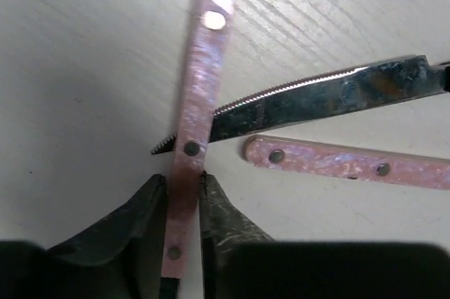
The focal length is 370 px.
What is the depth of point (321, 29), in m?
0.137
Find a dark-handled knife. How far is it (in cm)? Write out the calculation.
Pixel: (391, 81)
Opposite edges: (350, 69), (358, 111)
Size in the image = √((358 - 350)² + (111 - 69)²) = 43 px
Real size ≈ 1.7 cm
Depth = focal length × real size / size in the image = 370 × 1.7 / 43 = 14.6 cm
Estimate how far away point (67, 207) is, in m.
0.149
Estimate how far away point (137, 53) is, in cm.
13.2
